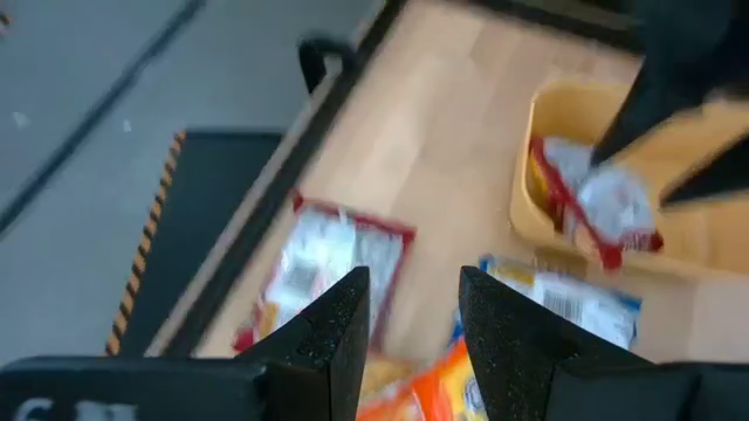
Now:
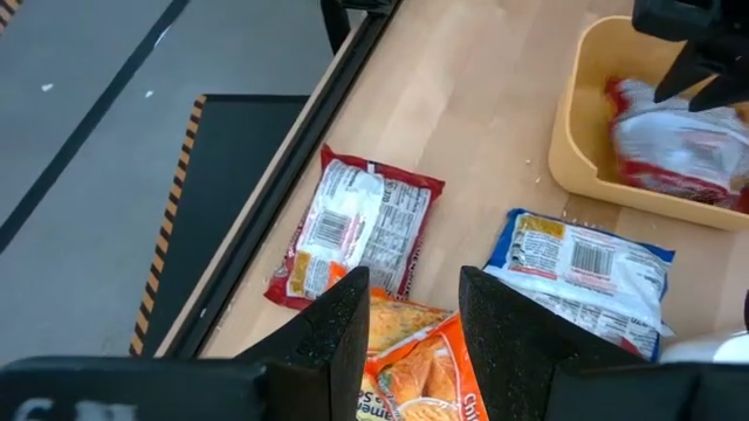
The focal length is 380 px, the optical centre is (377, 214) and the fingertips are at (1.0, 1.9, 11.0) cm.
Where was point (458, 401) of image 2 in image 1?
out of view
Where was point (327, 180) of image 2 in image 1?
[298, 230]
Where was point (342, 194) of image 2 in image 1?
[313, 242]
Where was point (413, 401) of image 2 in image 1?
out of view
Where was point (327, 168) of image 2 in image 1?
[298, 217]
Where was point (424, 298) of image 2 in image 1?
[396, 353]
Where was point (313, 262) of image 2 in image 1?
[282, 312]
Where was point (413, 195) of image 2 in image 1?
[385, 244]
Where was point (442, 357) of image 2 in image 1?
[412, 415]
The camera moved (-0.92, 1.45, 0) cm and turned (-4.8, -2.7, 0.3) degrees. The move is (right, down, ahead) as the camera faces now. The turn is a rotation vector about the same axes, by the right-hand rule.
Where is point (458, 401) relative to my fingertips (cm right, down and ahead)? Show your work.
Same point in image 1: out of view, so can't triangulate
Depth by eye ≈ 24.1 cm
Right of the camera = (x - centre x) × depth / focal length = (458 - 377) × 24.1 / 380 = 5.1 cm
Down from the camera = (y - centre y) × depth / focal length = (401 - 214) × 24.1 / 380 = 11.9 cm
From the fingertips = (right, down, depth) - fingertips = (5.1, 11.9, 24.1) - (1.0, 1.9, 11.0) = (4.1, 10.0, 13.1) cm
Between the fingers? no
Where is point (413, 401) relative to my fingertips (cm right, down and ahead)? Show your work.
Same point in image 1: out of view, so can't triangulate
Depth by eye ≈ 24.3 cm
Right of the camera = (x - centre x) × depth / focal length = (413 - 377) × 24.3 / 380 = 2.3 cm
Down from the camera = (y - centre y) × depth / focal length = (401 - 214) × 24.3 / 380 = 12.0 cm
From the fingertips = (right, down, depth) - fingertips = (2.3, 12.0, 24.3) - (1.0, 1.9, 11.0) = (1.3, 10.1, 13.3) cm
Between the fingers? no
